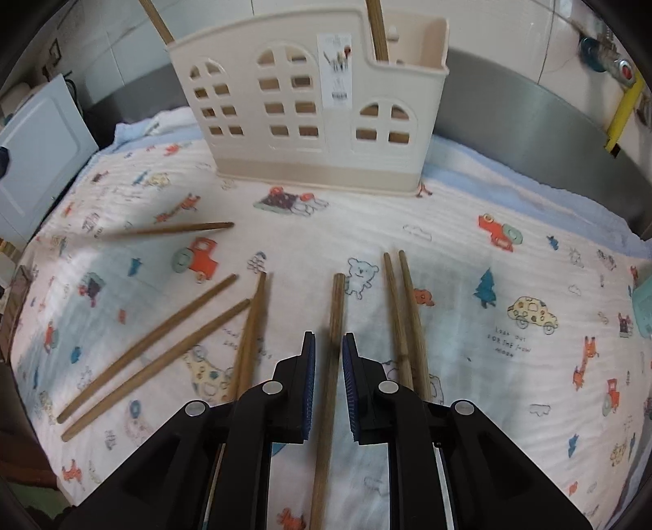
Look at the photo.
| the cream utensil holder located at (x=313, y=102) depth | 130 millimetres |
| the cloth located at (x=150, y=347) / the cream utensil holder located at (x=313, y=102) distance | 194 millimetres |
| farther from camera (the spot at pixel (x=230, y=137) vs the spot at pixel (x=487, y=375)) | the spot at pixel (x=230, y=137) |
